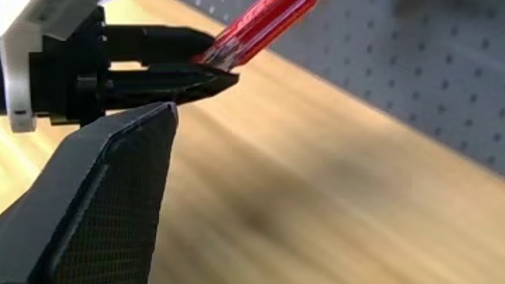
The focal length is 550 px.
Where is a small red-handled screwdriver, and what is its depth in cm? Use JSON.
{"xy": [289, 0], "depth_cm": 32.0}
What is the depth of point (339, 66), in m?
0.53
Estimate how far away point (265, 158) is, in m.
0.45
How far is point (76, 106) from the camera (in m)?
0.27
